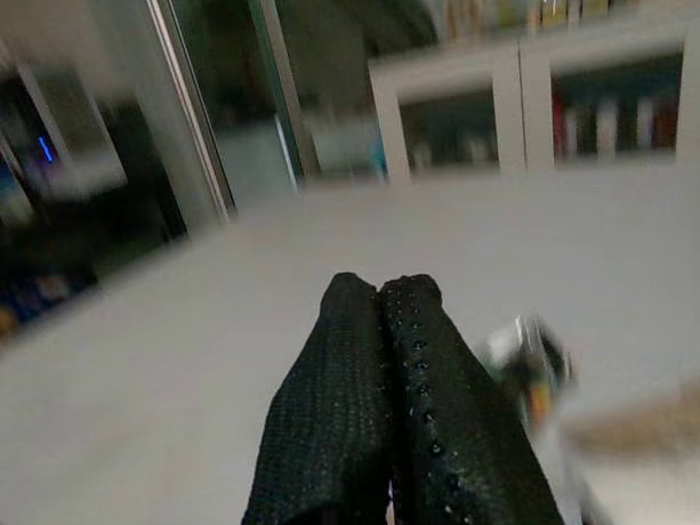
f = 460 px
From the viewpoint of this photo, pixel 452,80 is 99.5 centimetres away.
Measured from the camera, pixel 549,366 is 26.7 centimetres away.
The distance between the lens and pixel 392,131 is 110.4 centimetres.
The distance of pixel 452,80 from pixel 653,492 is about 95.5 centimetres.
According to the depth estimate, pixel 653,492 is 17.8 centimetres from the camera.
